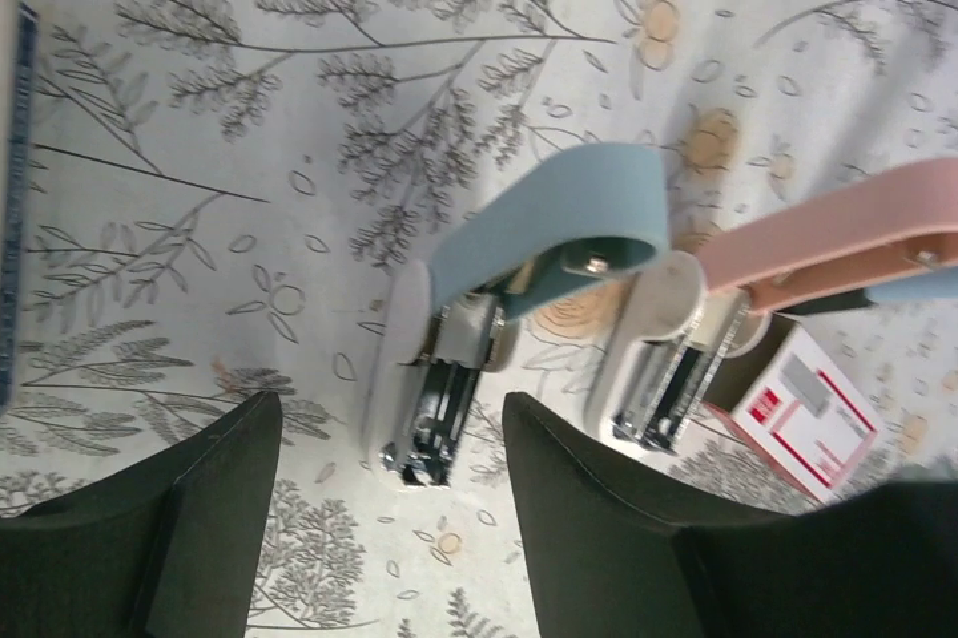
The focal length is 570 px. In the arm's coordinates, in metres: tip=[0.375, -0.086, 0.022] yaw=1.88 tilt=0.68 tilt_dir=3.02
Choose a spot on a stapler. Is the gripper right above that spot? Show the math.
Stapler: pixel (571, 231)
Where the gripper would land: (394, 397)
Error right in the image ≈ 0.010 m
Error up in the image ≈ 0.048 m
Image right, in the arm's axes = (cos(yaw), sin(yaw)) = (cos(1.88), sin(1.88)) = (-0.304, 0.953)
Image up, in the arm's axes = (-sin(yaw), cos(yaw)) = (-0.953, -0.304)
Move = error right × image right + error up × image up = 0.010 × (-0.304, 0.953) + 0.048 × (-0.953, -0.304) = (-0.049, -0.005) m
Goal = tip + move = (0.375, -0.086) + (-0.049, -0.005) = (0.326, -0.091) m
Distance to move = √((-0.049)² + (-0.005)²) = 0.049 m
Lined up (within 0.02 m)? 0.049 ≥ 0.02, so no
